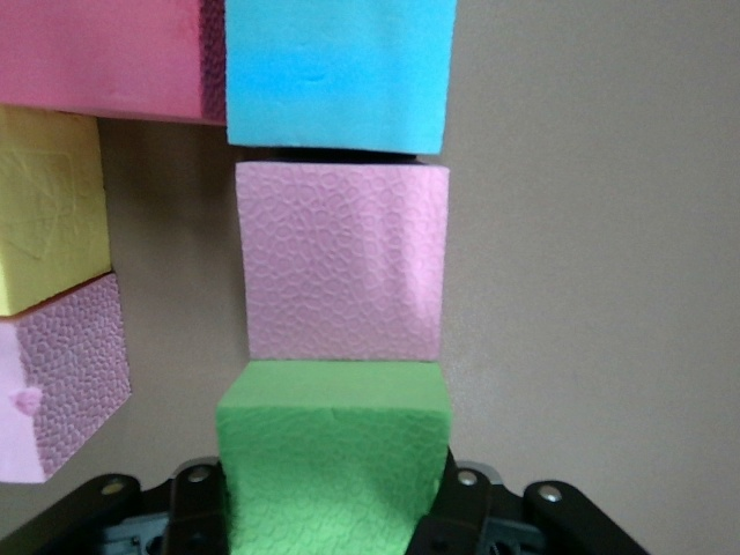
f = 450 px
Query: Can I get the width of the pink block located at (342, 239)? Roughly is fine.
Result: For the pink block located at (342, 239), the width is 6cm.
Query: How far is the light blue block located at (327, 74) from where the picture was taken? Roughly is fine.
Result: Measured from the camera, the light blue block located at (327, 74) is 12cm away.
